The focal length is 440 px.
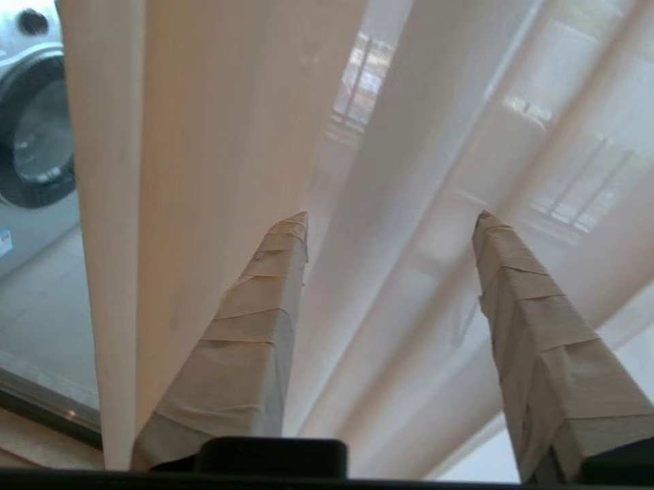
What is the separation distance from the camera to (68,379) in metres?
1.284

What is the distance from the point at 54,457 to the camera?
111.4cm

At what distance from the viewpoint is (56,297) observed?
1434 mm

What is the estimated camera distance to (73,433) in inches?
45.85

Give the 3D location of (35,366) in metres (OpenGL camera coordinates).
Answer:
(-0.813, -0.342, -1.284)

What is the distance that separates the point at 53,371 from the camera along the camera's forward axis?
50.78 inches

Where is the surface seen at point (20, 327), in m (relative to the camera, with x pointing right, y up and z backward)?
(-0.895, -0.244, -1.348)

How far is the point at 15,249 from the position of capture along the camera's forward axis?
1.375 metres

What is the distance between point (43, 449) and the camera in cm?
112.5

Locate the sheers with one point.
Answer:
(396,136)

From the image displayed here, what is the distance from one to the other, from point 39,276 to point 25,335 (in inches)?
8.24

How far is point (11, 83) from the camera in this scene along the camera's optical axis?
1100 mm

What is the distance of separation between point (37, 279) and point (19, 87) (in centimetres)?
62.0
